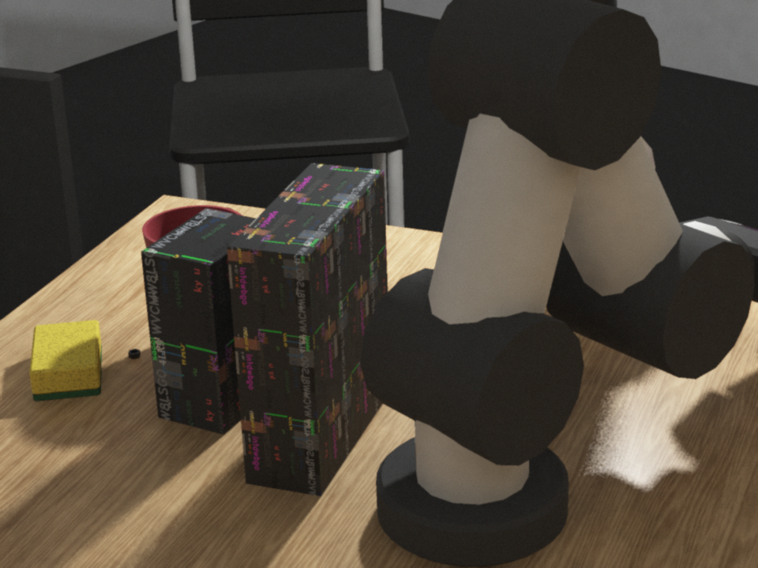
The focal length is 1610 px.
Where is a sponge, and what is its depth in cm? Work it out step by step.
Position in the image: (65, 360)
Endpoints: (30, 363), (101, 357)
Size in the image = √((101 - 30)² + (363 - 357)²) = 71 px
Actual size ≈ 5.8 cm
Depth = focal length × actual size / size in the image = 1610 × 5.8 / 71 = 131.5 cm
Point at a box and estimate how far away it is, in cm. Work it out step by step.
Position in the image: (194, 321)
Endpoints: (184, 424), (199, 212)
Size in the image = √((199 - 184)² + (424 - 212)²) = 213 px
Actual size ≈ 17.1 cm
Depth = focal length × actual size / size in the image = 1610 × 17.1 / 213 = 129.3 cm
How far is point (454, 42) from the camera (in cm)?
106.1
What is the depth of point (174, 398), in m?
1.292
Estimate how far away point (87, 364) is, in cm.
133.6
